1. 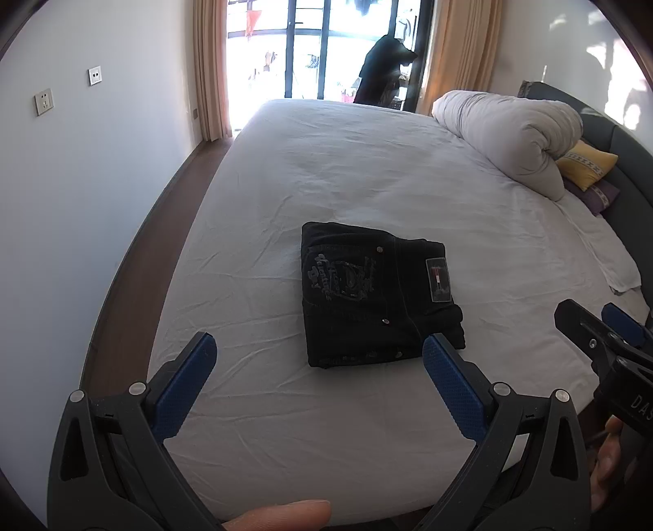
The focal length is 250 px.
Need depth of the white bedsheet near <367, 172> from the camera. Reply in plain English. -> Looks like 0.658 m.
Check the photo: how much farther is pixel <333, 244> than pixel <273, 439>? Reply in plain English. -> Just about 0.186 m.
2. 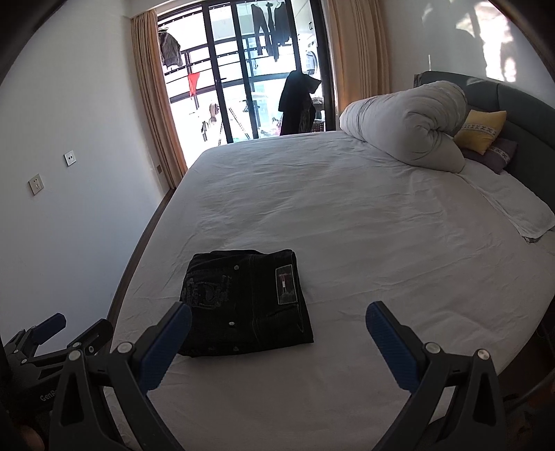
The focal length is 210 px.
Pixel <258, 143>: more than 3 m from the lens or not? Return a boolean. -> False
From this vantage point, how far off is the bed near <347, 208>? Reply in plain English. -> 0.617 m from the camera.
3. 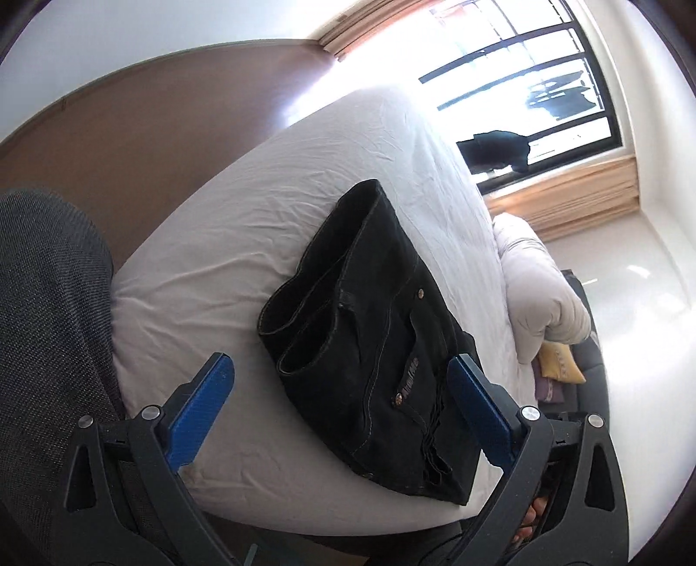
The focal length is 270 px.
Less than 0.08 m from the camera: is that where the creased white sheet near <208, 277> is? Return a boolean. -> False
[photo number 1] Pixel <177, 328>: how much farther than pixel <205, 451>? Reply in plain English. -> Roughly 0.100 m.
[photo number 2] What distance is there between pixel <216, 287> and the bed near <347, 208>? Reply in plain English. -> About 0.439 m, straight-line.
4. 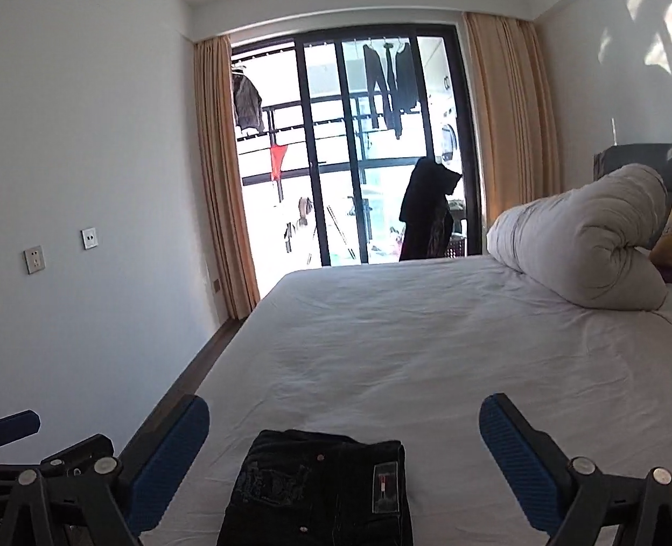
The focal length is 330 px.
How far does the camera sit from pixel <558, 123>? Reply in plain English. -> About 2.024 m from the camera.
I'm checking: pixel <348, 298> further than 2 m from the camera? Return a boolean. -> False
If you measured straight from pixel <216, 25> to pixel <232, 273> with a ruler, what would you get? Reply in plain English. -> Straight line: 1.963 m.
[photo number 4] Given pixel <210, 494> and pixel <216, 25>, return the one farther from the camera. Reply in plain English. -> I think pixel <216, 25>.
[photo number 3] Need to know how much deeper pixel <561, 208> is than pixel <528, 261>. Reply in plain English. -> Looks like 0.613 m.
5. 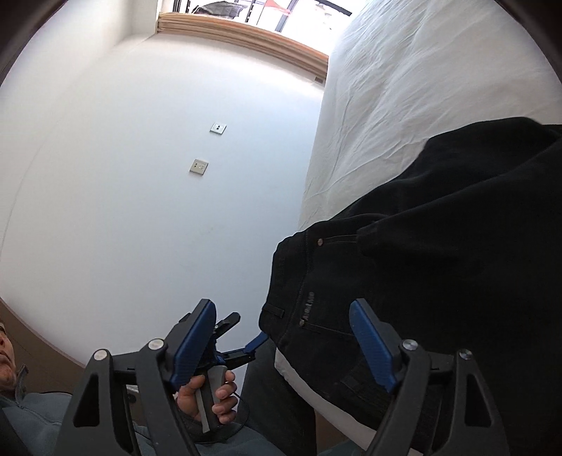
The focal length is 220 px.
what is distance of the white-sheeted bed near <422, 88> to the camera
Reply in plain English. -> Roughly 0.170 m from the viewpoint.
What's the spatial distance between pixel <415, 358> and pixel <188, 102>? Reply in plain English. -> Somewhere around 1.507 m.
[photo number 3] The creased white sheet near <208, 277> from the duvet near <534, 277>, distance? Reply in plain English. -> ~1.478 m
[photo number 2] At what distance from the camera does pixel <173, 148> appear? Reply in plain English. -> 2.069 m, roughly.
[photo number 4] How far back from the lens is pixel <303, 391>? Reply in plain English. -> Roughly 0.649 m.
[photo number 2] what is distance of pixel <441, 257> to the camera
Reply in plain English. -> Close to 0.419 m.
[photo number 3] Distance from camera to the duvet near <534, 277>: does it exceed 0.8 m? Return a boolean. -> True
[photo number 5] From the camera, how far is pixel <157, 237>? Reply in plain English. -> 0.882 m, roughly.
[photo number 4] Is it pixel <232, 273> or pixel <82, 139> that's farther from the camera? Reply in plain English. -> Pixel <232, 273> is farther.
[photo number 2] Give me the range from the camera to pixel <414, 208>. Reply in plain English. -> Its depth is about 0.590 m.
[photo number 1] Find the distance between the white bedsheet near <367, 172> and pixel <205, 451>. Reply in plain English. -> My estimate is 0.702 m.
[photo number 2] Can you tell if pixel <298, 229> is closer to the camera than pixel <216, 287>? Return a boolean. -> False
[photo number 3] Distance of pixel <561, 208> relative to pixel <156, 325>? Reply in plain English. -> I get 2.928 m.
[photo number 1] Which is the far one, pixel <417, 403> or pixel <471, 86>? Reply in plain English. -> Looks like pixel <471, 86>.
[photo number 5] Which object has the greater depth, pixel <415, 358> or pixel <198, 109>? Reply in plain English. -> Looks like pixel <198, 109>.
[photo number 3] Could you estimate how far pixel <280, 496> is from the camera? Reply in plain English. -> 0.150 m from the camera.
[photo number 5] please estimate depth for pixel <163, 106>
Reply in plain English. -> About 1.006 m.
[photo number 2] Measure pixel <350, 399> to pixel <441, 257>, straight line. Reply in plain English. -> They're about 0.406 m apart.
